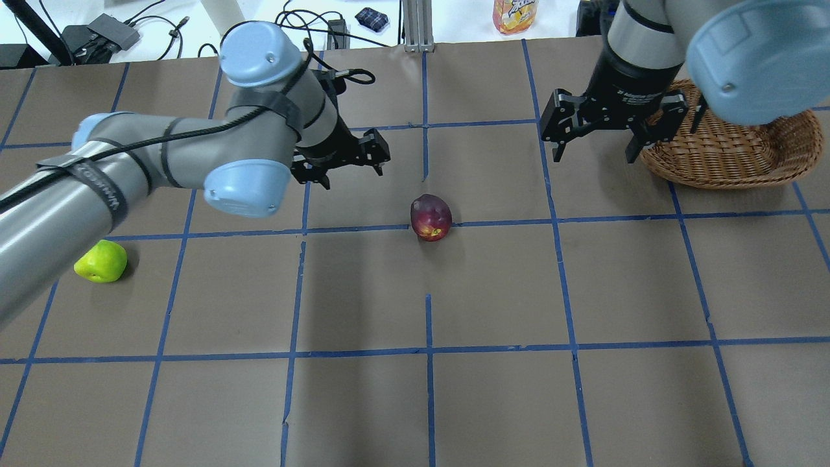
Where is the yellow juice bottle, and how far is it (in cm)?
(509, 17), 114.1 cm
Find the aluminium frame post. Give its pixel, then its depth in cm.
(418, 35), 102.5 cm
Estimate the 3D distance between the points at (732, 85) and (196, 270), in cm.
87.1
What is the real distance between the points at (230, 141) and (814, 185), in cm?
103.9
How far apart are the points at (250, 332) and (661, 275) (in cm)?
75.2
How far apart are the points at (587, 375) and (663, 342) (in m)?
0.146
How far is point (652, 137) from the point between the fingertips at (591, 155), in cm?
7.2
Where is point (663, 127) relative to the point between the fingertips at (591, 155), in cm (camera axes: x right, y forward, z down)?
6.3, -5.2, -2.4
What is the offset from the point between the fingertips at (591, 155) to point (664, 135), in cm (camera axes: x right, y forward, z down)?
6.1, -6.0, -1.2
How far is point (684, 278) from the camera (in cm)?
81.5
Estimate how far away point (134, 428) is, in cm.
75.6
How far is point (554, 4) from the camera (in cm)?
122.0
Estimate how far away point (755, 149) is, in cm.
90.0
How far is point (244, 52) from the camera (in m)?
0.449
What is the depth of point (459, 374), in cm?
76.7
